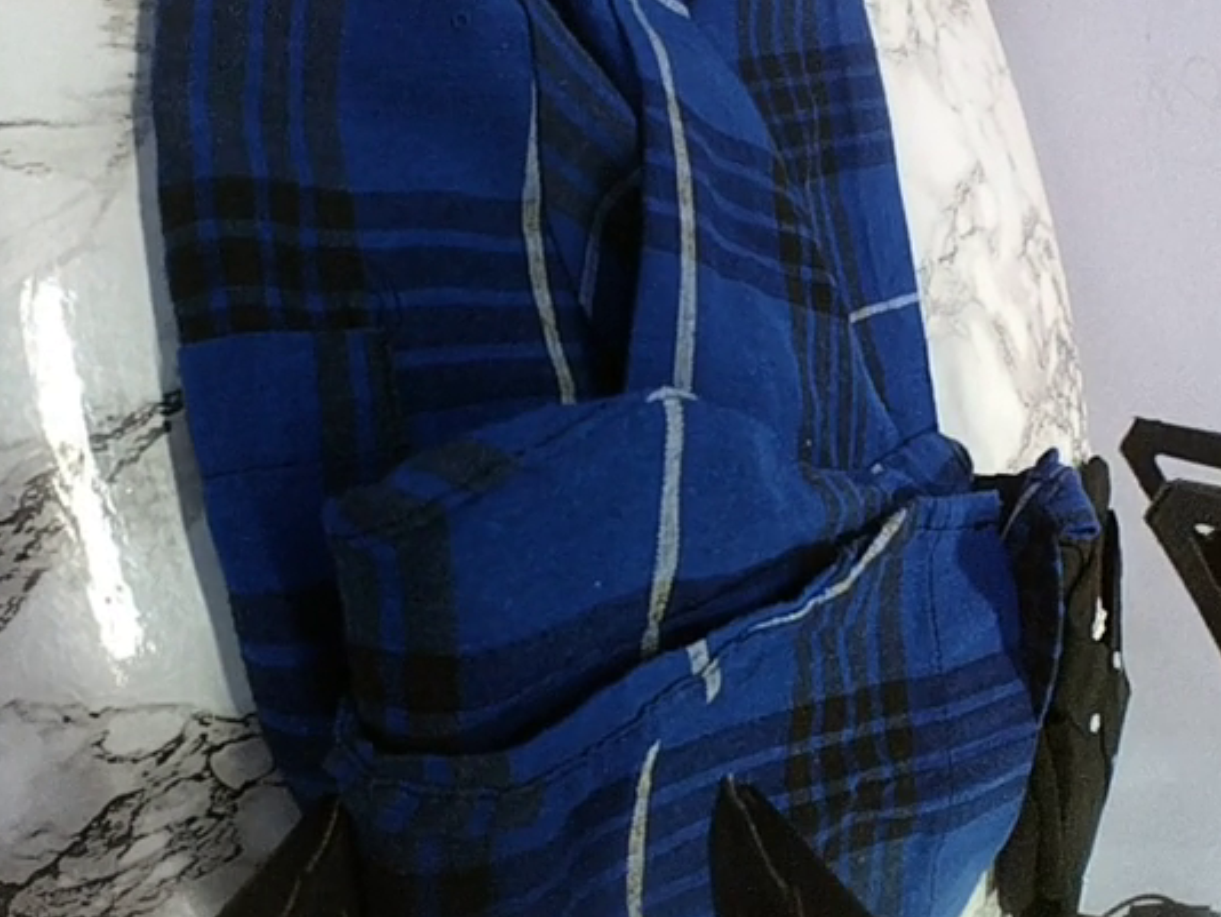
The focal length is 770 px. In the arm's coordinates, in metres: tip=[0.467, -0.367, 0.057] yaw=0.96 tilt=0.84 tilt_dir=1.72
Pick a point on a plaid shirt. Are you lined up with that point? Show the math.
Plaid shirt: pixel (597, 520)
Going straight down, the gripper lands at: (524, 820)
Gap right in the picture ≈ 0.011 m
Gap up in the picture ≈ 0.042 m
Picture right, in the arm's axes = (cos(yaw), sin(yaw)) = (cos(0.96), sin(0.96)) = (0.574, 0.819)
Picture up, in the arm's axes = (-sin(yaw), cos(yaw)) = (-0.819, 0.574)
Move = gap right × picture right + gap up × picture up = 0.011 × (0.574, 0.819) + 0.042 × (-0.819, 0.574) = (-0.028, 0.033) m
New position = tip + move = (0.467, -0.367) + (-0.028, 0.033) = (0.439, -0.334) m
Distance to move = √((-0.028)² + 0.033²) = 0.043 m
Lined up (within 0.02 m)? 0.043 ≥ 0.02, so no
